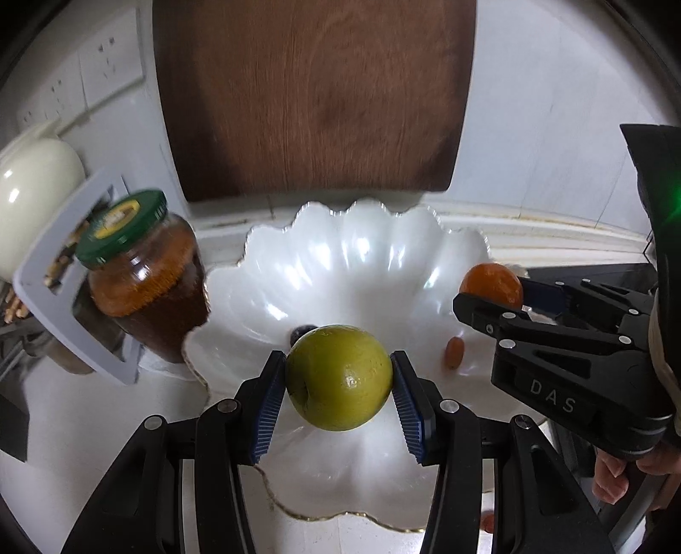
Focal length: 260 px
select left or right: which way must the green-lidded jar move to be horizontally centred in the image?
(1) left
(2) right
(2) right
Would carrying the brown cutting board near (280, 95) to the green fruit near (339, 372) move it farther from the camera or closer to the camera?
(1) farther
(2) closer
(2) closer
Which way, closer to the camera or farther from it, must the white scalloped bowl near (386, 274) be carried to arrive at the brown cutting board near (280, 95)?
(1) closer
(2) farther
(1) closer
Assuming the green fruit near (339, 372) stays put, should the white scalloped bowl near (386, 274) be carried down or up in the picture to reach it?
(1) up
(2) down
(2) down
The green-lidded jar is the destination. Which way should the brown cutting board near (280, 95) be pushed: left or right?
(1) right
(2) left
(2) left
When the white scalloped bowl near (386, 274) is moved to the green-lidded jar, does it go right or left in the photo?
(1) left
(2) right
(1) left
